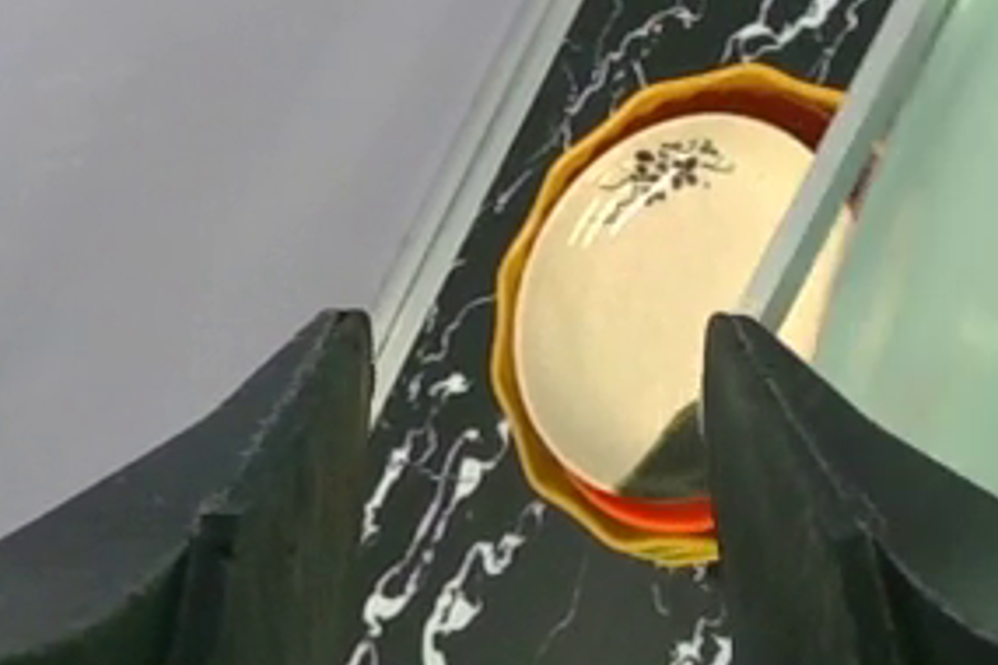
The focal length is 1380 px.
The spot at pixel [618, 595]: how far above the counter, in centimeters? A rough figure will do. 0
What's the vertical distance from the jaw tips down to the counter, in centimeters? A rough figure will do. 38
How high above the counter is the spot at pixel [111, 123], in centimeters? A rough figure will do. 16
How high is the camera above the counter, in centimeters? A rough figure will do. 49
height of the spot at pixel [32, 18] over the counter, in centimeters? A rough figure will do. 22
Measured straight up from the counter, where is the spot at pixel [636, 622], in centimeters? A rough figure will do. 0
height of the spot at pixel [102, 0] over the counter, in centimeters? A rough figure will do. 19
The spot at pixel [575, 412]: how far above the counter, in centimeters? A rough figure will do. 7
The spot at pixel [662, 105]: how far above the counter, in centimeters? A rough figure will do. 7
